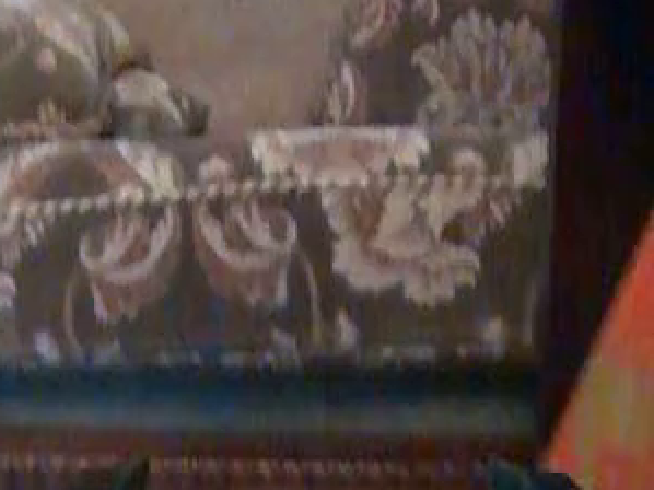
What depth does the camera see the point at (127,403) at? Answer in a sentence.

It's about 101.7 cm away.

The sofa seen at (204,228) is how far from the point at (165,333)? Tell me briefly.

About 11.4 cm apart.

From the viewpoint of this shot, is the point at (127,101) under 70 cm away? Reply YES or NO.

NO.

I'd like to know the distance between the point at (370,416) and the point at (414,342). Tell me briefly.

About 16.0 cm apart.

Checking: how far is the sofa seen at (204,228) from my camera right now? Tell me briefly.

About 90.3 cm from the camera.

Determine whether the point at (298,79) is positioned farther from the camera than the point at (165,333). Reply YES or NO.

YES.

